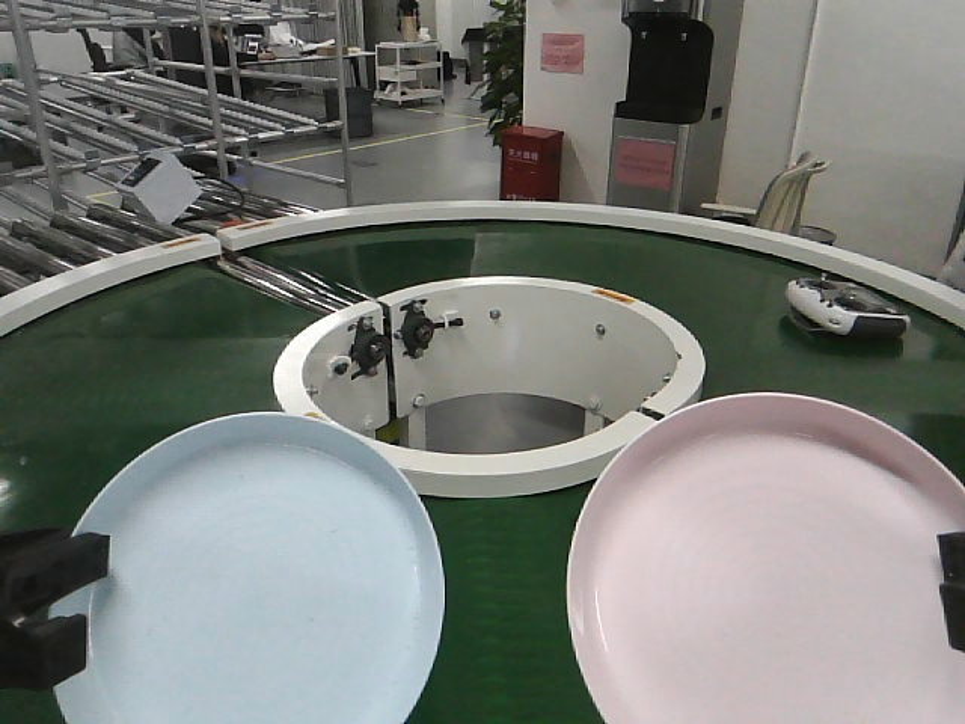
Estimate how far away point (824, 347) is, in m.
1.215
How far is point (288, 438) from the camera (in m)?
0.402
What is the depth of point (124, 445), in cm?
95.4
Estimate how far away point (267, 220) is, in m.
1.699
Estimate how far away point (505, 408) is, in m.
2.600
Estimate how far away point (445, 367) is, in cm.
139.8
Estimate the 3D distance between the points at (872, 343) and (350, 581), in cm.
109.0
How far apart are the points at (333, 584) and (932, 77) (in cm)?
342.5
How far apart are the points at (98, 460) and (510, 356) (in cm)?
73.7
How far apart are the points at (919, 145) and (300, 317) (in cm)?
290.7
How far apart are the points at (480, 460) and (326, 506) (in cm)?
46.2
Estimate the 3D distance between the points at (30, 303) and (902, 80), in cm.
322.2
